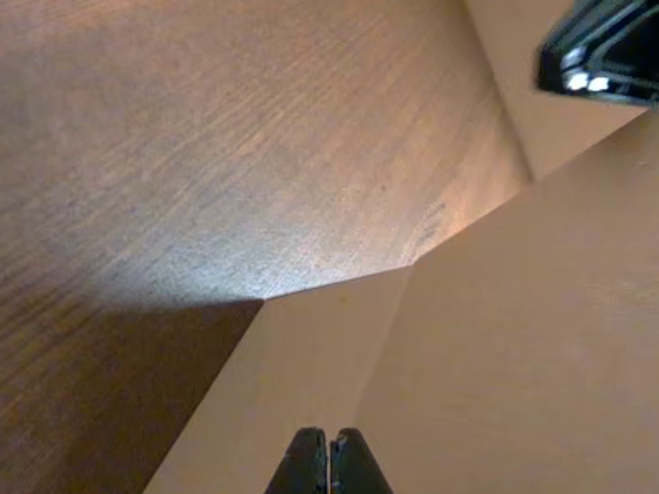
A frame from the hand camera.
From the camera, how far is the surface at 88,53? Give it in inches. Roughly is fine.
The surface at 88,53 appears at a camera distance of 10 inches.
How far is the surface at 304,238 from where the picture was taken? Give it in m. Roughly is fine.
The distance from the camera to the surface at 304,238 is 0.35 meters.
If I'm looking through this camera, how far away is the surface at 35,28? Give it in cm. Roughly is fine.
The surface at 35,28 is at a depth of 23 centimeters.
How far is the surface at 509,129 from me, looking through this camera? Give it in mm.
Looking through the camera, the surface at 509,129 is about 803 millimeters away.
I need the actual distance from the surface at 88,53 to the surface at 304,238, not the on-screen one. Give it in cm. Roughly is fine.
From the surface at 88,53 to the surface at 304,238 it is 16 centimeters.
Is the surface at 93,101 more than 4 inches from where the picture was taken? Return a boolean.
true
